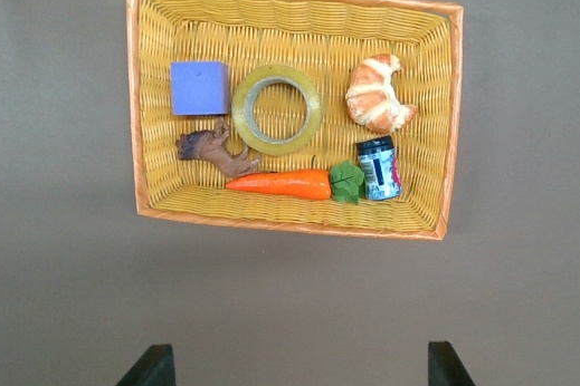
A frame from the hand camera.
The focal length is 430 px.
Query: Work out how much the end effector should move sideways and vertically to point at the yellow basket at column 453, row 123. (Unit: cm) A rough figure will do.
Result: 16 cm to the right, 10 cm up
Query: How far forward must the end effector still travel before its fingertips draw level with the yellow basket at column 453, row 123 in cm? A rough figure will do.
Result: 37 cm
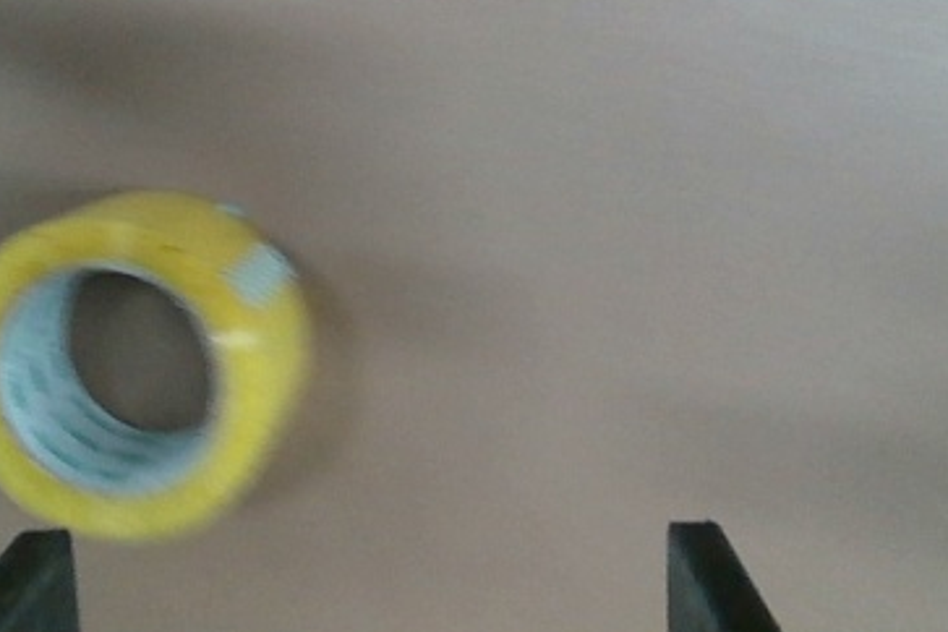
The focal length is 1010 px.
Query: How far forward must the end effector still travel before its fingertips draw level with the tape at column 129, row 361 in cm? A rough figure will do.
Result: 21 cm
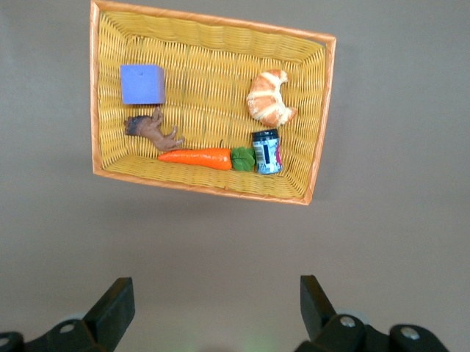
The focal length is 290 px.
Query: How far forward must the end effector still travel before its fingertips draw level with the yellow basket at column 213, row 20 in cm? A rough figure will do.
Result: 31 cm
